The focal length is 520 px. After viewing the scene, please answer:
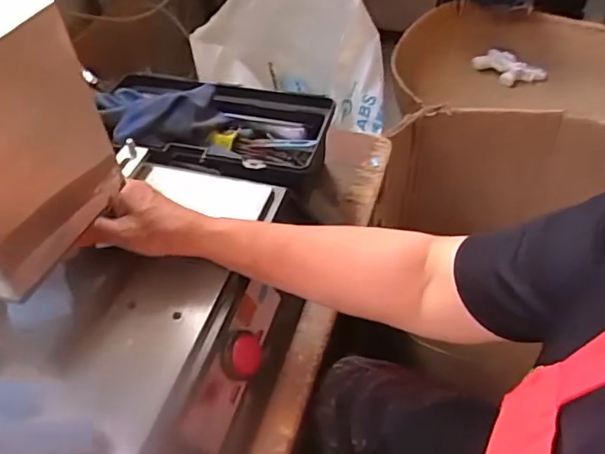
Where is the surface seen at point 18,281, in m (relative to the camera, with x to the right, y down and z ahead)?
(-0.189, 0.036, 0.344)

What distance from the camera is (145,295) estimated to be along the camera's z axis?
1.528 ft

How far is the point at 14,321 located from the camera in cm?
41.2

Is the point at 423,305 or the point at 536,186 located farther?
the point at 536,186

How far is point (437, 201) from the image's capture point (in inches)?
31.84

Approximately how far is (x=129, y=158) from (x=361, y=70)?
48.6cm

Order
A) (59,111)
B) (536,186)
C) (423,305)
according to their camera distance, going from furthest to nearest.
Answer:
1. (536,186)
2. (423,305)
3. (59,111)

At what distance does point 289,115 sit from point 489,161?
1.113 ft

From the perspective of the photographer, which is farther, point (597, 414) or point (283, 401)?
point (283, 401)

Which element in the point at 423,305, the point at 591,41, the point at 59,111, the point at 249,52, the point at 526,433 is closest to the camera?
the point at 526,433

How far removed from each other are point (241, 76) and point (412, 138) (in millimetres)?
285

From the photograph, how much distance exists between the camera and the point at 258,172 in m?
0.58

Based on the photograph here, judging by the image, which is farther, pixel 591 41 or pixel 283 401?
pixel 591 41

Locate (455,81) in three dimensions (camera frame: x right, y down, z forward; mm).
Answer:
(485, -461, 1644)

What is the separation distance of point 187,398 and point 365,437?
163mm

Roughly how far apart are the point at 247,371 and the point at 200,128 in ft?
1.02

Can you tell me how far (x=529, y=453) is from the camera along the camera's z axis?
0.29m

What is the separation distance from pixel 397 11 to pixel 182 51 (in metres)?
0.70

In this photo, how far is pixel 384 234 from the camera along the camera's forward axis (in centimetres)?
47.0

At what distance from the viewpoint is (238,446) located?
0.46 m

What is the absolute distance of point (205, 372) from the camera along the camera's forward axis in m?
0.44

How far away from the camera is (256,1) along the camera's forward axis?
2.975ft

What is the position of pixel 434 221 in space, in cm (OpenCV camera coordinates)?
(20.6, -0.9, 80.9)
